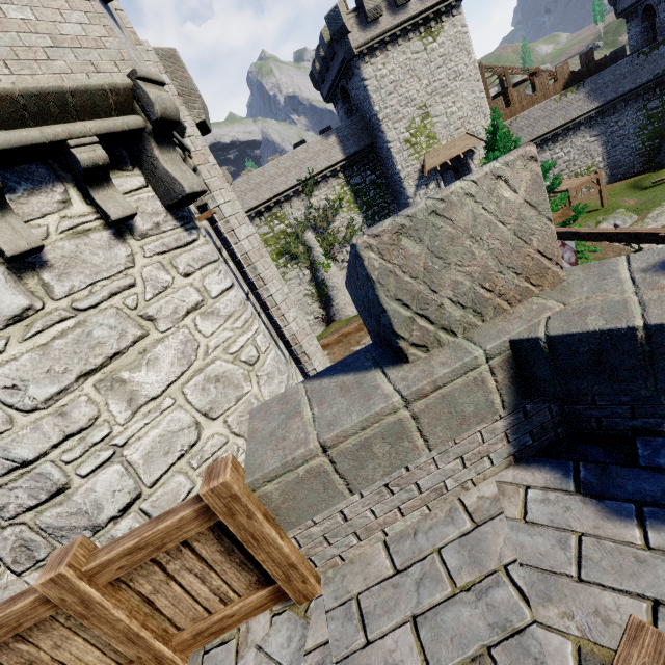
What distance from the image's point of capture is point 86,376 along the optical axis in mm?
3650

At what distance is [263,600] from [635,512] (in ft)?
8.11

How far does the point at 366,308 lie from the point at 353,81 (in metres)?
33.1

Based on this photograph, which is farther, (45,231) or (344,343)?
(344,343)

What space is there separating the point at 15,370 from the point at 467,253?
424cm

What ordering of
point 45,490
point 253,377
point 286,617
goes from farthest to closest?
point 253,377, point 45,490, point 286,617

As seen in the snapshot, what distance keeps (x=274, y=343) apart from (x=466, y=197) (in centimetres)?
487

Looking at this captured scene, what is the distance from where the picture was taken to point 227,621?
238 centimetres

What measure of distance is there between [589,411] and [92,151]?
17.5ft

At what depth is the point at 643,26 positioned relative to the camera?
3161 centimetres

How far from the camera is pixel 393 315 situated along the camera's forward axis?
7.48 ft

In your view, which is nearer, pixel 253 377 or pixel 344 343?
pixel 253 377

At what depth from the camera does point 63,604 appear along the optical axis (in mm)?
2014

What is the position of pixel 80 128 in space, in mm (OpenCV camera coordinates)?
(-2710, -2196, 3576)

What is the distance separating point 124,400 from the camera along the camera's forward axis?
3.89 meters

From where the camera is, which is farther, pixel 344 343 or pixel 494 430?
pixel 344 343

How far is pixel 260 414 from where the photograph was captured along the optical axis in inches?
112

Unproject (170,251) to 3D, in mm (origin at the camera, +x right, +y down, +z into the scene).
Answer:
(-2204, -1098, 4535)

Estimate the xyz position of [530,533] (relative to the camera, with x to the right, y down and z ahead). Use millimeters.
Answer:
(1248, 1267, 2096)

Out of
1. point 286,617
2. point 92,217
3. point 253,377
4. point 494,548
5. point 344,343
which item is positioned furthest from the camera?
point 344,343

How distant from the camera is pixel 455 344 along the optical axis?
2.37 m

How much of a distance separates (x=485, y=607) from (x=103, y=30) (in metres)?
6.38

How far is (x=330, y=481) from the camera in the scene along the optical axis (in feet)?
7.41
